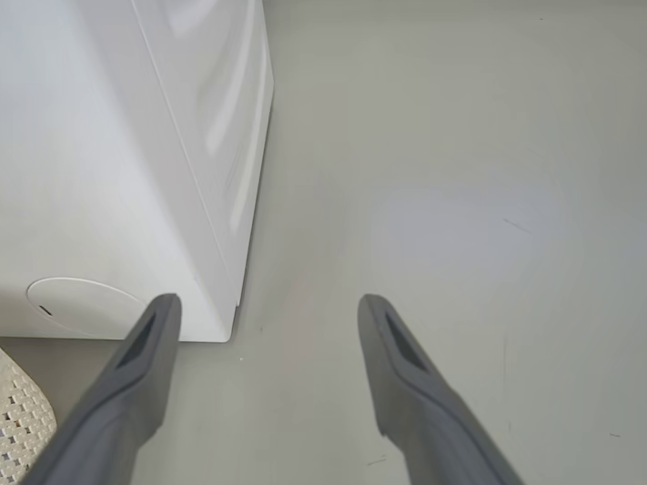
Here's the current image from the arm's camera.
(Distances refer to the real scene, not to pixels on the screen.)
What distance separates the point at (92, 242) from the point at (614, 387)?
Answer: 41.6 centimetres
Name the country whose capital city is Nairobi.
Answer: Nairobi is the capital of Kenya.
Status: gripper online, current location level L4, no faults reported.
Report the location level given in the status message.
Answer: The location level is L4.
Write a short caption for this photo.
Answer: Gripper above a smooth grey floor
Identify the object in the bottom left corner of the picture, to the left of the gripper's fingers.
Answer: It looks like part of a cream-coloured woven basket.
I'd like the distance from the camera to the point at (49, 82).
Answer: 18.0 centimetres
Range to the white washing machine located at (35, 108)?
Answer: 19.1 centimetres
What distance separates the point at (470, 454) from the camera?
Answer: 6.7 centimetres
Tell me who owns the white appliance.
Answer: Can't tell from the photo.
